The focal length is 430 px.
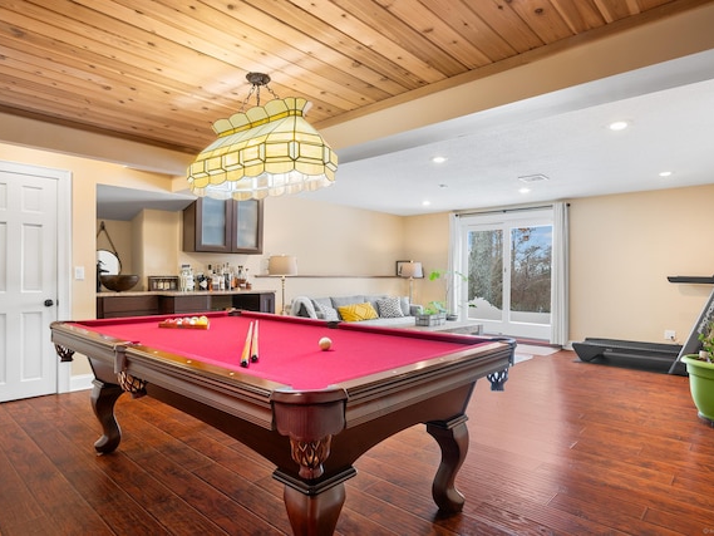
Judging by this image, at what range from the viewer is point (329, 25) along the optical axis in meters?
2.02

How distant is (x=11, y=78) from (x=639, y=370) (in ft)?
21.4

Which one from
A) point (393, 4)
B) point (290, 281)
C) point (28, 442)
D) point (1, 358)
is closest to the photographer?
point (393, 4)

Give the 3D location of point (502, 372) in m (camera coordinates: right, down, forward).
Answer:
(0.71, 0.51, 2.05)

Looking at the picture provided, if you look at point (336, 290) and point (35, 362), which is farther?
point (336, 290)

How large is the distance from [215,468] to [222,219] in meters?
3.36

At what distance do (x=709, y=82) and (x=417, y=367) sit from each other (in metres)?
2.76

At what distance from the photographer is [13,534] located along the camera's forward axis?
1928 mm

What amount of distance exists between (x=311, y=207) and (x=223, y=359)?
549 centimetres

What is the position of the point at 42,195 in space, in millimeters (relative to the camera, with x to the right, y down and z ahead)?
(-2912, -673, 4018)

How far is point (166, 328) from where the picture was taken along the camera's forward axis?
2.77 meters

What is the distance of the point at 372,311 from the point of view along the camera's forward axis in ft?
22.4

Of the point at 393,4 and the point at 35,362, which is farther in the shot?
the point at 35,362

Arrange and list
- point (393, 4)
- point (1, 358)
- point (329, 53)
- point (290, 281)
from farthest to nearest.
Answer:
point (290, 281), point (1, 358), point (329, 53), point (393, 4)

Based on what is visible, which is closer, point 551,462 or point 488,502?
point 488,502

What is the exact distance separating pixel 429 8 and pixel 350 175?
3449mm

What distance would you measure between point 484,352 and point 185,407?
4.47 feet

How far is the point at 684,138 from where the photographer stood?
373cm

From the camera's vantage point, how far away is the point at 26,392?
396cm

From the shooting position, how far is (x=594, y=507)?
2.09m

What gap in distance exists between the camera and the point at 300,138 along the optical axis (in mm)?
2119

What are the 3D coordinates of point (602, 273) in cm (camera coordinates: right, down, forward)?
(374, 8, 637)

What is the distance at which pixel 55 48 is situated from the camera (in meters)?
2.28
